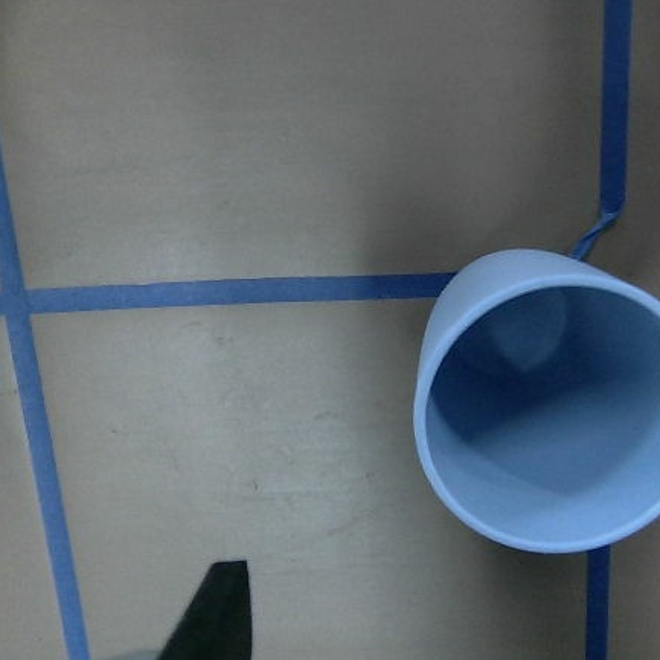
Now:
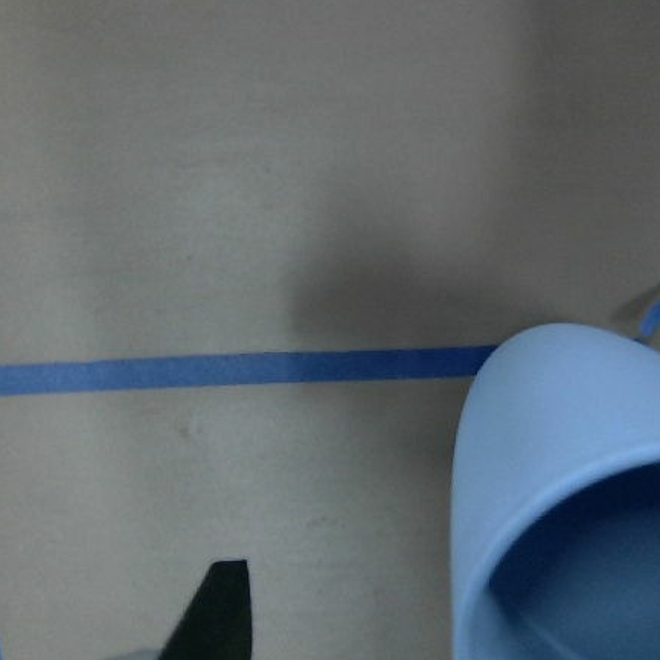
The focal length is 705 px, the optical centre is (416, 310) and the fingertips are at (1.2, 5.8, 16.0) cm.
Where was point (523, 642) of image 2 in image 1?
[475, 459]
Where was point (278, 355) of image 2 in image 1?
[294, 280]
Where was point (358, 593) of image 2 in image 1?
[355, 476]
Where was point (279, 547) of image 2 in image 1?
[292, 437]
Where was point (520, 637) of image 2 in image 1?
[474, 455]
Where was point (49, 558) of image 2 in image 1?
[110, 445]
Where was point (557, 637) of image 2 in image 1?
[499, 462]
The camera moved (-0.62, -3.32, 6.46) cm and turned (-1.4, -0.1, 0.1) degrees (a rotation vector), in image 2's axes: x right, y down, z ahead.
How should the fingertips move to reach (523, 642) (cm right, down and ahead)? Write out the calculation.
Match in image 1: (475, 459)
Lens distortion: small
Without the rotation = (475, 459) rotated by (1.4, 0.1, -0.1) degrees = (476, 441)
Parallax in y = 441 - 642 = -201 px
Pixels from centre = 441 - 310 = 131 px
Depth = (focal length * move down - pixels from centre * move ahead) / parallax = (705 * (-3.32) - 131 * 6.46) / (-201) = (-2340.6 - 846.26) / (-201) = -3186.86 / (-201) = 15.9 cm
Right of the camera = (x - centre x) * depth / focal length = (523 - 416) * 15.9 / 705 = 2.4 cm
Down from the camera = (y - centre y) * depth / focal length = (642 - 310) * 15.9 / 705 = 7.5 cm
Offset = (right, down, depth) - fingertips = (2.4, 7.5, 15.9) - (1.2, 5.8, 16.0) = (1.2, 1.7, -0.1) cm
Would the fingertips close on that exact spot? maybe
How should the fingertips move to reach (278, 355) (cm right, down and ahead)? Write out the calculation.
Match in image 1: (294, 280)
Lens distortion: small
Without the rotation = (294, 280) rotated by (1.4, 0.1, -0.1) degrees = (295, 263)
Parallax in y = 263 - 355 = -92 px
Pixels from centre = 263 - 310 = -47 px
Depth = (focal length * move down - pixels from centre * move ahead) / parallax = (705 * (-3.32) - (-47) * 6.46) / (-92) = (-2340.6 - (-303.62)) / (-92) = -2036.98 / (-92) = 22.1 cm
Right of the camera = (x - centre x) * depth / focal length = (278 - 416) * 22.1 / 705 = -4.3 cm
Down from the camera = (y - centre y) * depth / focal length = (355 - 310) * 22.1 / 705 = 1.4 cm
Offset = (right, down, depth) - fingertips = (-4.3, 1.4, 22.1) - (1.2, 5.8, 16.0) = (-5.5, -4.4, 6.1) cm
Would the fingertips close on that exact spot? no
